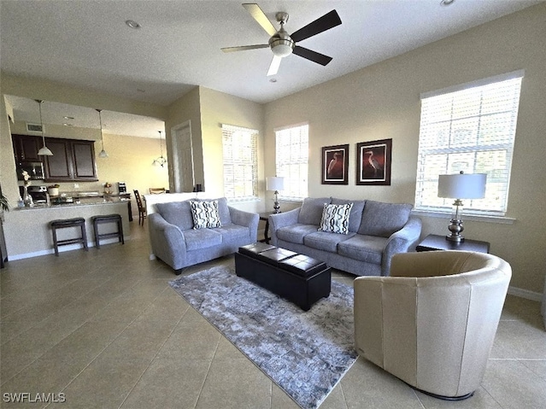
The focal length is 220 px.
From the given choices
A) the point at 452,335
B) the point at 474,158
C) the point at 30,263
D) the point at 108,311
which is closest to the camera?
the point at 452,335

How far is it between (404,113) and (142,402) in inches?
161

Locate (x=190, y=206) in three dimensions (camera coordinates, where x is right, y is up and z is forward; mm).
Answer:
(-1405, -30, 3839)

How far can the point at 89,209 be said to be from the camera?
450cm

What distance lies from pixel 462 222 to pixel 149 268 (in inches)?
169

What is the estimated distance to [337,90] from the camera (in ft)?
12.8

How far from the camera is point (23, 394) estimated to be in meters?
1.42

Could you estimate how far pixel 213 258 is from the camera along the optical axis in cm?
348

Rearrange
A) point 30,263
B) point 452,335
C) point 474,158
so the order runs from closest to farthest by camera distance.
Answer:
point 452,335 → point 474,158 → point 30,263

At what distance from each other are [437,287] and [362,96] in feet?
10.8

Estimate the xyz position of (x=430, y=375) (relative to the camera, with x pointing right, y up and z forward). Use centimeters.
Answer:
(92, -100, 131)

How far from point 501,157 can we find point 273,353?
318 cm

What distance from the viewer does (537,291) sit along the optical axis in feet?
7.76

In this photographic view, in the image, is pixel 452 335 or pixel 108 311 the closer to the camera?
pixel 452 335

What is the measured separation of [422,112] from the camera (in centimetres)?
304

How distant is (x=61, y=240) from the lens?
421 centimetres

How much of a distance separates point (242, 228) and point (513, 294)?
140 inches

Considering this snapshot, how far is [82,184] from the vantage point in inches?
267

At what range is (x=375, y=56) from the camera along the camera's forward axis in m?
3.21

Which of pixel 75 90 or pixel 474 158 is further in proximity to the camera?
pixel 75 90

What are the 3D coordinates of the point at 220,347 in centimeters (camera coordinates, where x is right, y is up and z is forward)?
(-42, -114, 180)

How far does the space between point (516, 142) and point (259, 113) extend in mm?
4330

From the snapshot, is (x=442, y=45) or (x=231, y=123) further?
(x=231, y=123)
